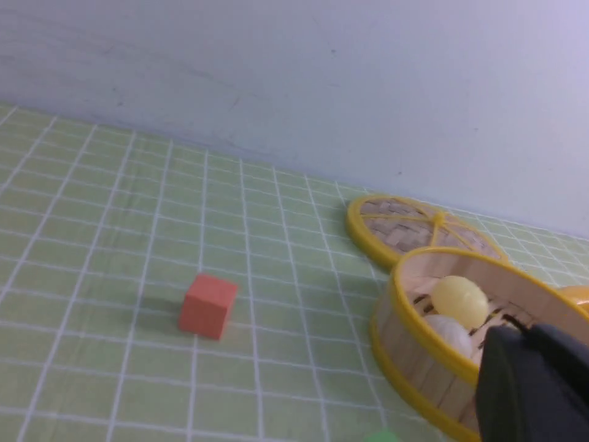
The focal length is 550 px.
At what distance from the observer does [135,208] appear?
0.603m

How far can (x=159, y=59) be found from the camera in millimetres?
686

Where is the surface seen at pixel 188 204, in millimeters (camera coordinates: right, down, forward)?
(-123, -20, 645)

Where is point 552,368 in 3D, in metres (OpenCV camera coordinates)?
(0.045, 0.026, 0.097)

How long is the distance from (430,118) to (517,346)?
70.2cm

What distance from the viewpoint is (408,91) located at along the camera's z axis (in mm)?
743

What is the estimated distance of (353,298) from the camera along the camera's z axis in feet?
1.894

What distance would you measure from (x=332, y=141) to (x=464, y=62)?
0.201 metres

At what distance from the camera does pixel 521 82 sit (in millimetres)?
756

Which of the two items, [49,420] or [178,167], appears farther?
[178,167]

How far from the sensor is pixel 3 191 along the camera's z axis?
55.8 centimetres

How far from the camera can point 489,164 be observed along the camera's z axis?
0.820m

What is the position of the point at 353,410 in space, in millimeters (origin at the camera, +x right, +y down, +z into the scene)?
(46, 149, 435)

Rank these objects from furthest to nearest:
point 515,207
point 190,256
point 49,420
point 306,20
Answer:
point 515,207, point 306,20, point 190,256, point 49,420

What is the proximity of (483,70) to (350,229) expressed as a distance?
28.5 cm

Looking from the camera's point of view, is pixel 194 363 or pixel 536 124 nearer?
pixel 194 363

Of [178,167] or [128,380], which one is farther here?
[178,167]

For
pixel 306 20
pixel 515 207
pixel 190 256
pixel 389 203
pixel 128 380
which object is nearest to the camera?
pixel 128 380

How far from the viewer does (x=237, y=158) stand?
786 millimetres

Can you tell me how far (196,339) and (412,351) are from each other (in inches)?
6.90

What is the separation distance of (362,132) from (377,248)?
0.664 ft

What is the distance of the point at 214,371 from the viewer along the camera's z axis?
0.429m

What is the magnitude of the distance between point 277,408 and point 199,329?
92mm
